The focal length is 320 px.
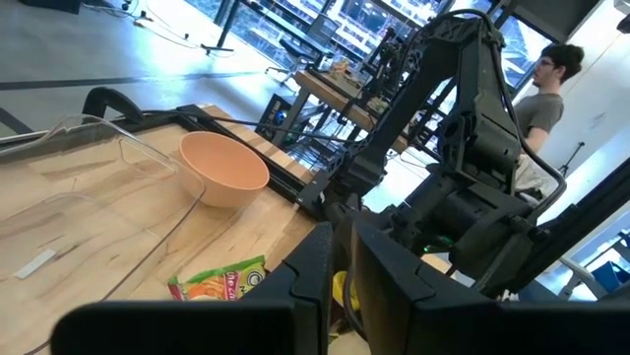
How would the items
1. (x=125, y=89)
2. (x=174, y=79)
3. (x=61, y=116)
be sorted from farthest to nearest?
(x=174, y=79) > (x=125, y=89) > (x=61, y=116)

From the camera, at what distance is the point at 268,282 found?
0.065 m

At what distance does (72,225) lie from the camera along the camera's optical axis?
364mm

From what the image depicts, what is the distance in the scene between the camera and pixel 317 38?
4177 millimetres

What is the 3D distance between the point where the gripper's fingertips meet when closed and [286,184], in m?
0.570

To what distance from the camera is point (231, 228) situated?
50.5cm

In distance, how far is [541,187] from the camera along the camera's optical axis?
3.136 m

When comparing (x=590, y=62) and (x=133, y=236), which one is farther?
(x=590, y=62)

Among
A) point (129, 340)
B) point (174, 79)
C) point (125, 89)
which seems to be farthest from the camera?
point (174, 79)

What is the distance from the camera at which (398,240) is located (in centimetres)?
33.6

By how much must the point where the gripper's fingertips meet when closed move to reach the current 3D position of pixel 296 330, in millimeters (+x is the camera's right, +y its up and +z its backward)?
(-12, 2, 73)

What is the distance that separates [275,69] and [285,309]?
4.696 m

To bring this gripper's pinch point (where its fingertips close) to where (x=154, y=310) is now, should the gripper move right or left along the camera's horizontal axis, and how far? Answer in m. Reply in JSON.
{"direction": "left", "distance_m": 0.028}

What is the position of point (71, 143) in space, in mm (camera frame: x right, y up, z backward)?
(-353, 54, -455)

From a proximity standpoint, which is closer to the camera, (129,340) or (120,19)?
(129,340)

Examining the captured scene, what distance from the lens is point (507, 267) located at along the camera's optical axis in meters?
0.277

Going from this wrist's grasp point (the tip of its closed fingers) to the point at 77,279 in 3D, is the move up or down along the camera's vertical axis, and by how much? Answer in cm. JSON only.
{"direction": "down", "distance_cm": 8.1}

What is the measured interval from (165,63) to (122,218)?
3244mm

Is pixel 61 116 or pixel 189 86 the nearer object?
pixel 61 116

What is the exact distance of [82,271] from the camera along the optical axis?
0.330 metres

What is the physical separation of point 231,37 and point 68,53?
2.516 metres

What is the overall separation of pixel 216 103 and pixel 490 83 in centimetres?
293.2

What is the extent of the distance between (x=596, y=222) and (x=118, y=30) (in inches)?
156.68

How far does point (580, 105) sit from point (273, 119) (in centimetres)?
366.8

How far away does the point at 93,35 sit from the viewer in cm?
281.2

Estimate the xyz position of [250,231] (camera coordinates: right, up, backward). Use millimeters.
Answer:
(-109, -82, -524)

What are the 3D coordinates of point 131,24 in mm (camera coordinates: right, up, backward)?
(-2069, 1743, -3523)
